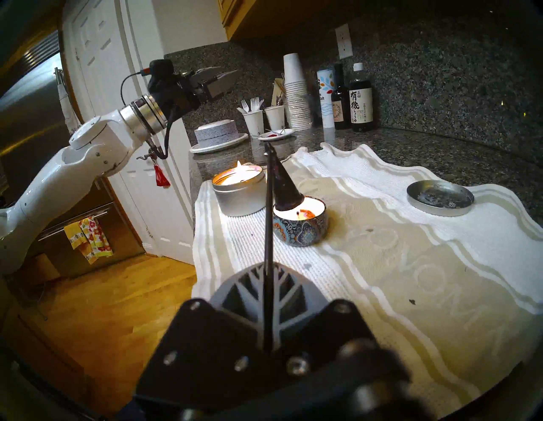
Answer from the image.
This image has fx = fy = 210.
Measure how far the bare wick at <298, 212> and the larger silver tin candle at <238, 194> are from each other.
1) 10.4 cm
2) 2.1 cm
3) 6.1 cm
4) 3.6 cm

1

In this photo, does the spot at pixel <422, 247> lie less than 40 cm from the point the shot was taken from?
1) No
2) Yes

2

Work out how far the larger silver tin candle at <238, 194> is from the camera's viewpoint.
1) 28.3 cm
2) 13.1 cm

1

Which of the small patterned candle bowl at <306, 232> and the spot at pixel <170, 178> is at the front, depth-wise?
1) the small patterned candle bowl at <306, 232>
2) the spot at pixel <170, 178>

1

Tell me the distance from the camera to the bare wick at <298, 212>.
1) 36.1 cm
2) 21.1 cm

2

